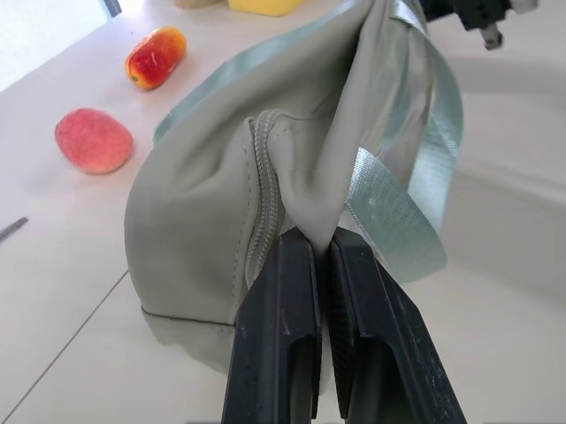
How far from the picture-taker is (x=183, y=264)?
0.388 feet

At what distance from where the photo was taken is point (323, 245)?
81mm

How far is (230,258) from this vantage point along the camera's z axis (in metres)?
0.113

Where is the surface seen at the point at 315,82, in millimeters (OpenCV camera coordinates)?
(11, -46, 124)

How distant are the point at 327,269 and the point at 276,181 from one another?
3.4 cm

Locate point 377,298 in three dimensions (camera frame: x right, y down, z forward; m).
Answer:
(0.018, 0.016, 0.066)

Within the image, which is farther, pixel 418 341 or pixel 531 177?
pixel 531 177

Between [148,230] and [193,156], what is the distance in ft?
0.095

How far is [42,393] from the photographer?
0.224m

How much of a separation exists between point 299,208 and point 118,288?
0.228 m

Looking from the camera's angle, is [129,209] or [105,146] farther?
[105,146]

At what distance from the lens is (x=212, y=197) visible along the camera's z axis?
0.106m

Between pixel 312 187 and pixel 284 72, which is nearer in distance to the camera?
pixel 312 187

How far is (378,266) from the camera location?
72mm

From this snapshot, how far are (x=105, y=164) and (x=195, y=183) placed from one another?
27.0 centimetres

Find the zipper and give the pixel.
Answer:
(263,190)

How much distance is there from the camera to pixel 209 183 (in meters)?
0.107

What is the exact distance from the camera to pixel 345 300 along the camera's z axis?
6.6cm
